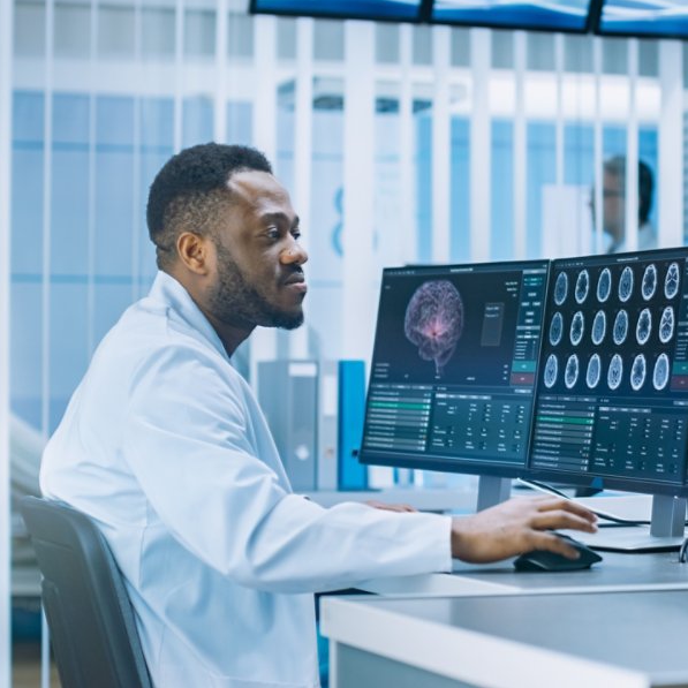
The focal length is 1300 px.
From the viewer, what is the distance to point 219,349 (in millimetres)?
1990

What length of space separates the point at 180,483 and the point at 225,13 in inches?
107

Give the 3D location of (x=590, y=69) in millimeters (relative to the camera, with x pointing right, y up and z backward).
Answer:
(816, 907, -4296)

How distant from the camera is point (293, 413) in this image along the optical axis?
3.75 metres

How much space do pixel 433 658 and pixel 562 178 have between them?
311 centimetres

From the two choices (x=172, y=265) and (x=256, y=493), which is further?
(x=172, y=265)

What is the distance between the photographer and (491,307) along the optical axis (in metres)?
2.30

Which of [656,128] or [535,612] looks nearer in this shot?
[535,612]

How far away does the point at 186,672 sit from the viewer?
1.68 m

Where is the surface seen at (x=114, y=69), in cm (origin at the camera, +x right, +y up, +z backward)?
(-70, 83, -395)

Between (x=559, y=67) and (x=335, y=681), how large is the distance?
308 cm

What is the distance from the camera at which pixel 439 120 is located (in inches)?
165

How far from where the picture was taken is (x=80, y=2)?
3932 mm

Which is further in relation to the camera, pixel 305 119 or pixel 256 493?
pixel 305 119

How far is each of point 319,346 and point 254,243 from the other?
2028mm

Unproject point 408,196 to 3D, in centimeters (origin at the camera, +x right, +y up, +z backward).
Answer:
(21, 47, -418)

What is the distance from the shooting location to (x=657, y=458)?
1960 mm

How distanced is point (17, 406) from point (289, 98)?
4.16 ft

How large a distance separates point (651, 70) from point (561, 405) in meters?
2.52

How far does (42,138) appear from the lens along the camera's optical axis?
3901 millimetres

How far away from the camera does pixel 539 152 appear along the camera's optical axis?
4277mm

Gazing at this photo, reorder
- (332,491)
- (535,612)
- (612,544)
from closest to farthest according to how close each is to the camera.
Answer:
(535,612) < (612,544) < (332,491)

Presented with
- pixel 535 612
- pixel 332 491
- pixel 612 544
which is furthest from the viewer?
pixel 332 491
